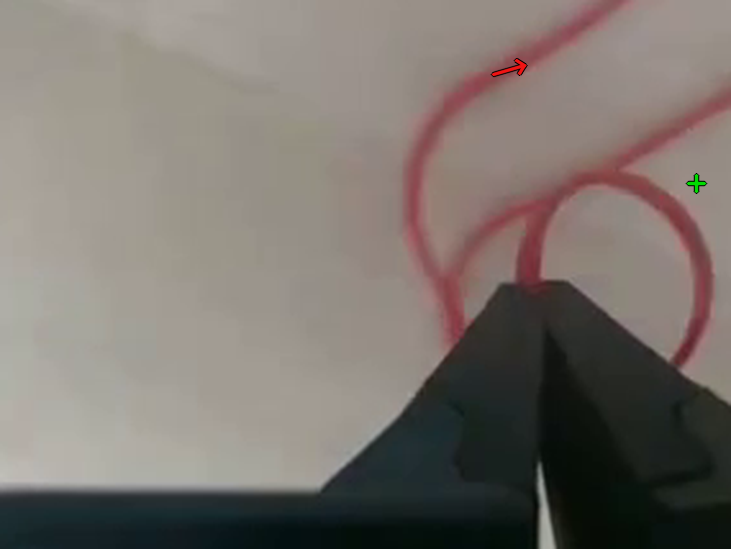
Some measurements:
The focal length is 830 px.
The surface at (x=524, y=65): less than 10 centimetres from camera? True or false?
false
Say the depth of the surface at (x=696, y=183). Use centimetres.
13.5 centimetres
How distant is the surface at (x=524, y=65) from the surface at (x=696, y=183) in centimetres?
3.5 centimetres
